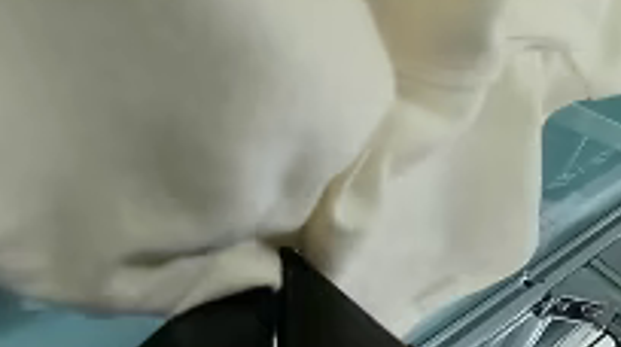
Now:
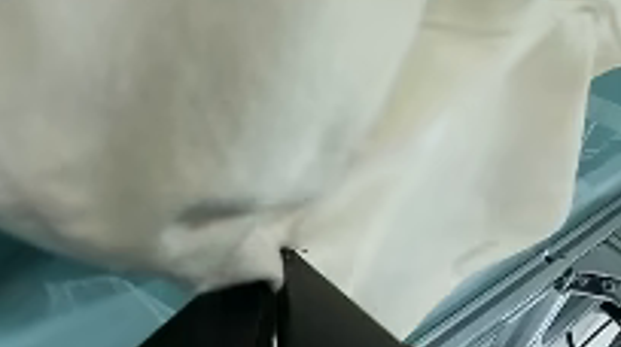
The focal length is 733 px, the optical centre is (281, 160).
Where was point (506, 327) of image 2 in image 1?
out of view
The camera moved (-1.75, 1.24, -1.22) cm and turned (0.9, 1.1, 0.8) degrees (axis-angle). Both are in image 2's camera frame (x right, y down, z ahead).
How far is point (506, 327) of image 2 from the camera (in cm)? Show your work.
In image 1: out of view, so can't triangulate
Depth by eye ≈ 37.7 cm
